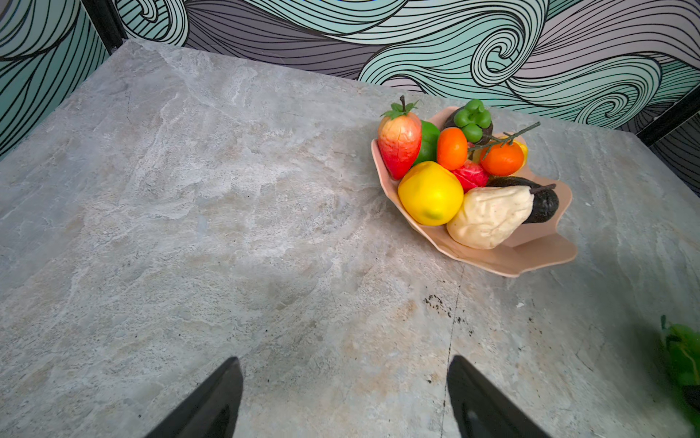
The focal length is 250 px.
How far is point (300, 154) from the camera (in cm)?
35.2
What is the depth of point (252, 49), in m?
0.475
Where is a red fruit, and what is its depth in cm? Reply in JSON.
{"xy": [399, 134], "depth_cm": 26.0}
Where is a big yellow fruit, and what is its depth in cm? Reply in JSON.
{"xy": [431, 193], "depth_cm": 25.2}
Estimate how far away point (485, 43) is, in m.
0.482
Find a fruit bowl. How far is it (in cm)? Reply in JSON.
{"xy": [536, 247], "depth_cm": 27.9}
